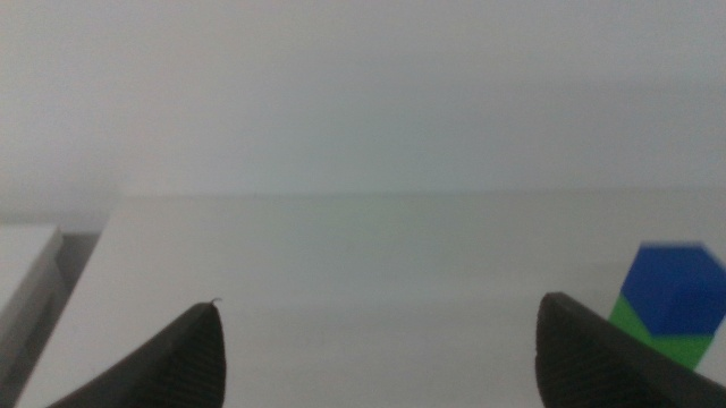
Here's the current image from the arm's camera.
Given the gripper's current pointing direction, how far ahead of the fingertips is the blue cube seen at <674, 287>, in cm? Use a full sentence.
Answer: The approach depth from the fingertips to the blue cube seen at <674, 287> is about 21.4 cm.
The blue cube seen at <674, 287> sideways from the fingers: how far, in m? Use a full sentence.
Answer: The lateral move that lines the hand up with the blue cube seen at <674, 287> is 0.213 m right.
